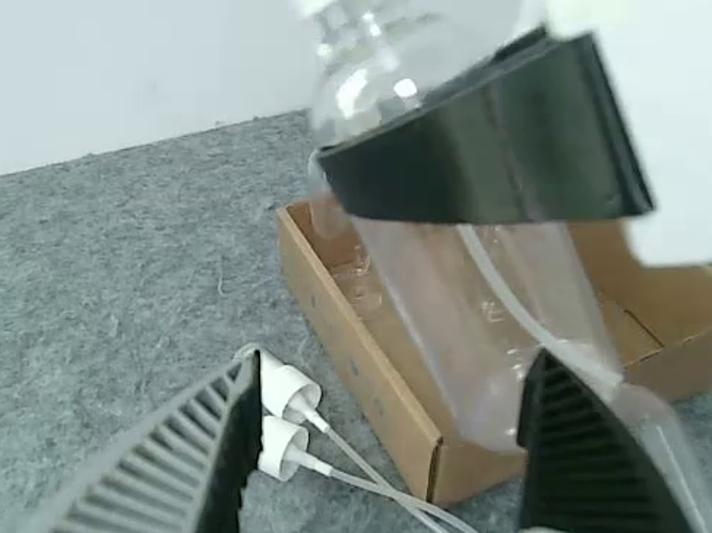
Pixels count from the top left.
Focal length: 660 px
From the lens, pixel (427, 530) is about 0.239 m away.
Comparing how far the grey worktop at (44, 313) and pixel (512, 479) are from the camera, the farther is the grey worktop at (44, 313).
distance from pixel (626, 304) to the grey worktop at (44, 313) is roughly 0.280 m
